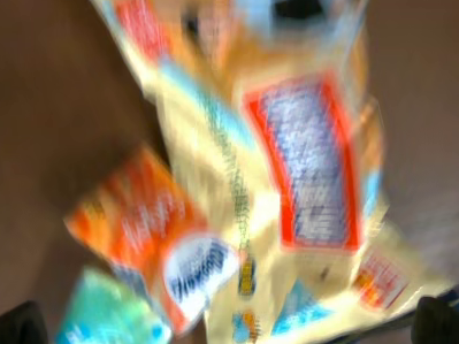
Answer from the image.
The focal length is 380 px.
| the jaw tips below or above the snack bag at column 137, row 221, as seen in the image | Below |
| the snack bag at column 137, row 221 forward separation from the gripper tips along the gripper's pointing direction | 74mm |
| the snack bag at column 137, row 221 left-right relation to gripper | Left |
